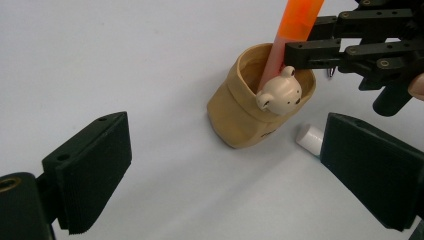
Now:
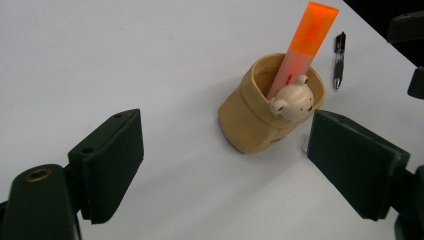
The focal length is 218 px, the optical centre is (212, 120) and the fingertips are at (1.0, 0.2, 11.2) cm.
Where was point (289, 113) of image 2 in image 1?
[276, 107]
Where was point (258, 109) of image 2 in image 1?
[245, 103]
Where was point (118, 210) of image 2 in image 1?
[99, 218]
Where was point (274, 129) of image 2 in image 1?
[263, 123]
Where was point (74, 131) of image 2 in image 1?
[58, 133]
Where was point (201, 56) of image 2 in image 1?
[188, 49]
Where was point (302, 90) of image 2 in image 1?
[289, 82]
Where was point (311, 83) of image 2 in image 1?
[299, 74]
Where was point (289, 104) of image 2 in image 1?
[275, 98]
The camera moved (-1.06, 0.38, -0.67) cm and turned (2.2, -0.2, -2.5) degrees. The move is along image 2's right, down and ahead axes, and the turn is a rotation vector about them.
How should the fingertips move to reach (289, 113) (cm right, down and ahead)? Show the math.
Match in image 1: (276, 107)
Lens distortion: small
With the camera's turn undone = (276, 107) rotated by (-2.2, 0.2, 2.5) degrees = (277, 118)
Shift in x = 277 - 289 = -12 px
Pixels from centre = 277 - 212 = 65 px
Depth = (focal length · move right - pixels from centre · move ahead) / shift = (218 · (-1.06) - 65 · (-0.67)) / (-12) = (-231.08 - (-43.55)) / (-12) = -187.53 / (-12) = 15.6 cm
Right of the camera = (x - centre x) · depth / focal length = (289 - 212) · 15.6 / 218 = 5.5 cm
Down from the camera = (y - centre y) · depth / focal length = (113 - 120) · 15.6 / 218 = -0.5 cm
Offset = (right, down, depth) - fingertips = (5.5, -0.5, 15.6) - (1.0, 0.2, 11.2) = (4.5, -0.7, 4.4) cm
Would the fingertips close on that exact spot? no
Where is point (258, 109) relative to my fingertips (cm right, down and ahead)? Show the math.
Match in image 1: (245, 103)
Lens distortion: small
With the camera's turn undone = (245, 103) rotated by (-2.2, 0.2, 2.5) degrees = (246, 113)
Shift in x = 246 - 258 = -12 px
Pixels from centre = 246 - 212 = 34 px
Depth = (focal length · move right - pixels from centre · move ahead) / shift = (218 · (-1.06) - 34 · (-0.67)) / (-12) = (-231.08 - (-22.78)) / (-12) = -208.3 / (-12) = 17.4 cm
Right of the camera = (x - centre x) · depth / focal length = (258 - 212) · 17.4 / 218 = 3.7 cm
Down from the camera = (y - centre y) · depth / focal length = (109 - 120) · 17.4 / 218 = -0.9 cm
Offset = (right, down, depth) - fingertips = (3.7, -0.9, 17.4) - (1.0, 0.2, 11.2) = (2.7, -1.1, 6.2) cm
Would the fingertips close on that exact spot? no
